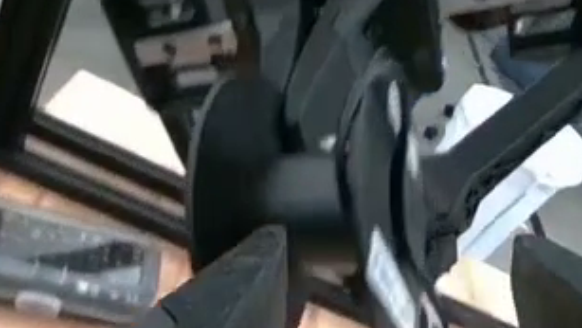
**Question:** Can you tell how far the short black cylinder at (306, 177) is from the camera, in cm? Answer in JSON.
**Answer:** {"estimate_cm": 15.2}

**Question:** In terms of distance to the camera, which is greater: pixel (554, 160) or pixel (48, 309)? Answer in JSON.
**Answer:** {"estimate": "pixel (554, 160)"}

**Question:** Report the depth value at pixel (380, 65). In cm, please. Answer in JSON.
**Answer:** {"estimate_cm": 18.5}

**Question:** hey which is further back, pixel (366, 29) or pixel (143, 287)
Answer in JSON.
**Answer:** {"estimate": "pixel (143, 287)"}

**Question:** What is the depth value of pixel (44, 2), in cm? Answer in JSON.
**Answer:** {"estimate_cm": 44.4}

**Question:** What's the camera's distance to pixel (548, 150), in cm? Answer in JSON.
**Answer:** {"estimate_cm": 168.6}

